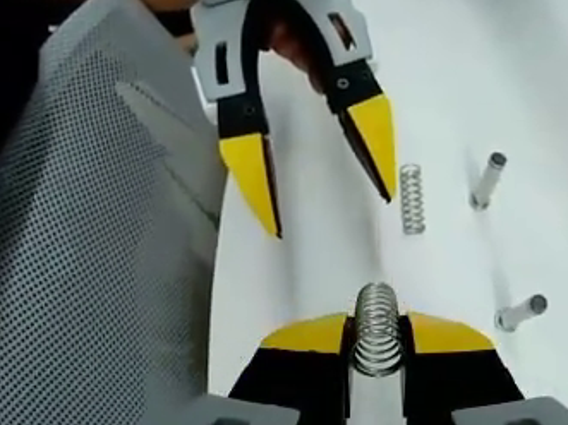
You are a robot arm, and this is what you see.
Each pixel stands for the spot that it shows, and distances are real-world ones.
[request] What distance is there between the point at (x=349, y=117) and the point at (x=460, y=26)?
[reply] Around 29.0 cm
[request] How far do you reckon the point at (x=524, y=103) is from the point at (x=318, y=19)?
[reply] Around 23.3 cm
[request] Measure how far the point at (x=561, y=101) and the point at (x=132, y=180) are from each other.
[reply] Around 39.3 cm
[request] Which of these two is further from the camera: the point at (x=561, y=101), the point at (x=318, y=19)?
[reply] The point at (x=561, y=101)
[request] So how much further back is the point at (x=460, y=26) than the point at (x=177, y=275), then?
[reply] Around 4.5 cm
[request] Is the point at (x=132, y=180) more remote from the camera than the point at (x=349, y=117)? True or false?
[reply] True
[request] Need depth of the point at (x=524, y=103) from the camera.
[reply] Around 27.4 cm
